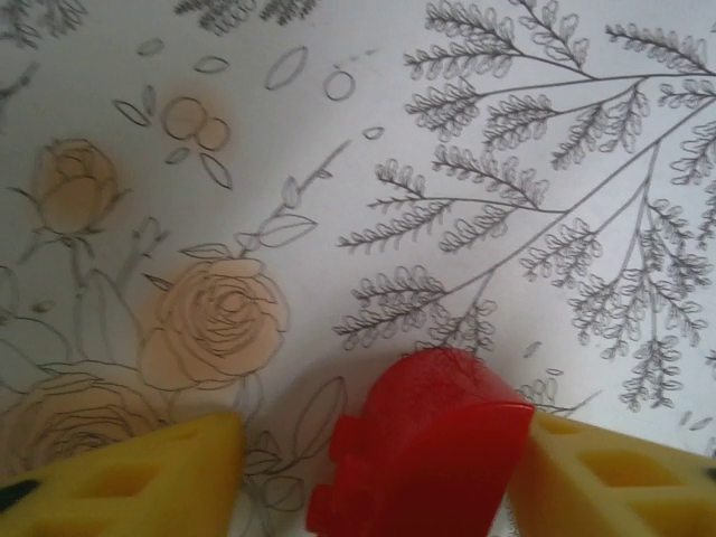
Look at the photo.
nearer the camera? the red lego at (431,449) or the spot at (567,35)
Closer: the red lego at (431,449)
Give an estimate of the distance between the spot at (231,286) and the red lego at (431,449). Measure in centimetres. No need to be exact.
5 cm
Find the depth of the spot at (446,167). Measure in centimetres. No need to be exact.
9 cm from the camera.
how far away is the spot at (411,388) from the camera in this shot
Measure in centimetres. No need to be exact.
Roughly 8 cm.
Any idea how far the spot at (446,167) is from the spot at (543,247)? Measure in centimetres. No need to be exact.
It's about 3 cm.
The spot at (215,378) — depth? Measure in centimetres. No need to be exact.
9 cm.
